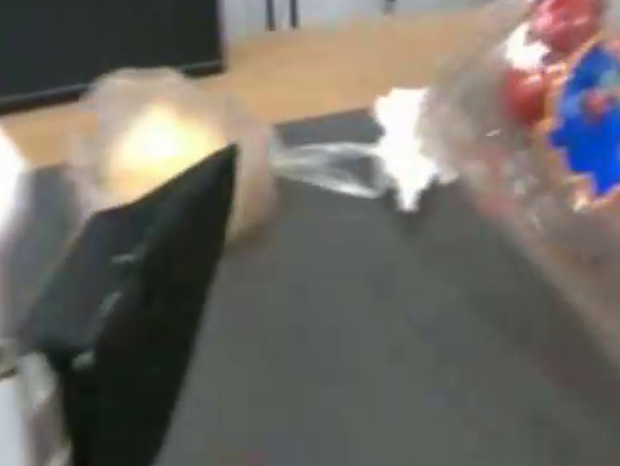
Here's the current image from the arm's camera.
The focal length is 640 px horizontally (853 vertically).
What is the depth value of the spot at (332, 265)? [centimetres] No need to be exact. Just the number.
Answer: 32
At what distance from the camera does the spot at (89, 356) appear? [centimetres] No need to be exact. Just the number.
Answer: 8
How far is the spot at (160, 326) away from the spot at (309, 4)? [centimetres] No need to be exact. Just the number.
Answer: 305
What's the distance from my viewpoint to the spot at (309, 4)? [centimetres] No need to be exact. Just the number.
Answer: 304
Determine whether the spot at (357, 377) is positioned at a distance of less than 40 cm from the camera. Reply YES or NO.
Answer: YES
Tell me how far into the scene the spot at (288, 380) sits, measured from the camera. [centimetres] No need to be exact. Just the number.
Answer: 26
